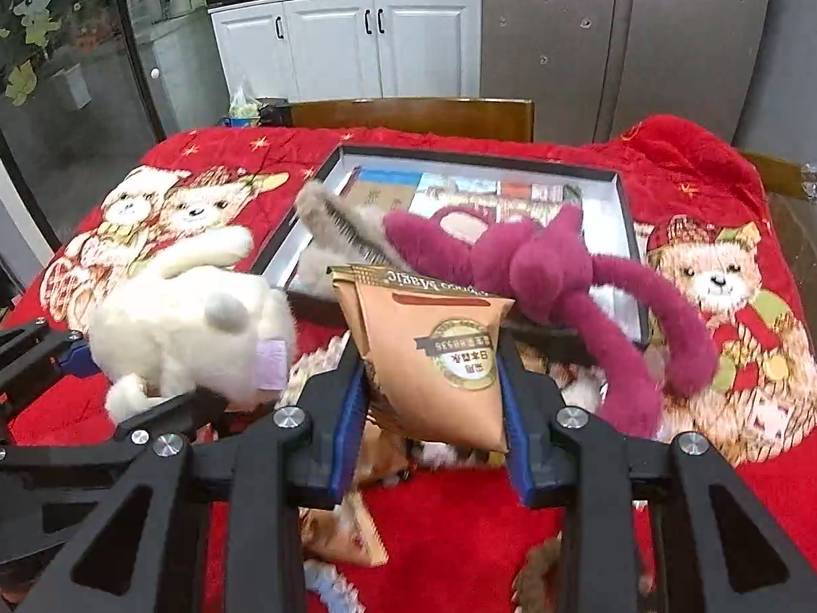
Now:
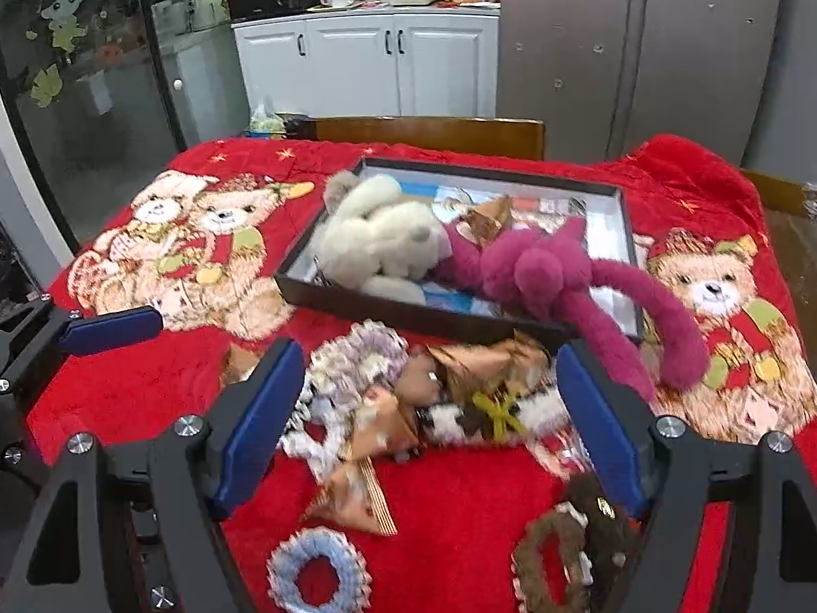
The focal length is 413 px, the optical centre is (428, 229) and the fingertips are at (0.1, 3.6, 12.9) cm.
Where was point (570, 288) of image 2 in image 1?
[571, 289]
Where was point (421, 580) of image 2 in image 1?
[416, 611]
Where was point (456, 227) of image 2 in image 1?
[442, 221]
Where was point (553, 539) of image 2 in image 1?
[555, 565]
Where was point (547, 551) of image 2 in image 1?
[549, 579]
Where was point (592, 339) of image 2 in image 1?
[596, 344]
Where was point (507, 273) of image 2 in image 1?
[500, 274]
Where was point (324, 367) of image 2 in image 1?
[300, 384]
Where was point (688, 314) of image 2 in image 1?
[694, 310]
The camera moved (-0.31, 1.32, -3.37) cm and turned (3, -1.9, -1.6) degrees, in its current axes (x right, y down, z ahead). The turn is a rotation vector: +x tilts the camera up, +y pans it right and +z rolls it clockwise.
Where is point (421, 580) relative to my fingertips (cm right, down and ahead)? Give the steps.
Match in image 1: (416, 611)
Lens distortion: too large to triangulate
Depth by eye ≈ 17.9 cm
Right of the camera ≈ -0.4 cm
Down from the camera ≈ 20.9 cm
Offset = (right, down, depth) − fingertips = (-0.4, 20.9, 17.9) − (0.1, 3.6, 12.9) = (-0.5, 17.3, 5.0) cm
Between the fingers? no
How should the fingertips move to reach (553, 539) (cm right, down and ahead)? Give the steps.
Match in image 1: (555, 565)
Lens distortion: too large to triangulate
Depth by eye ≈ 18.7 cm
Right of the camera ≈ 7.5 cm
Down from the camera ≈ 18.6 cm
Offset = (right, down, depth) − fingertips = (7.5, 18.6, 18.7) − (0.1, 3.6, 12.9) = (7.4, 15.0, 5.8) cm
Between the fingers? no
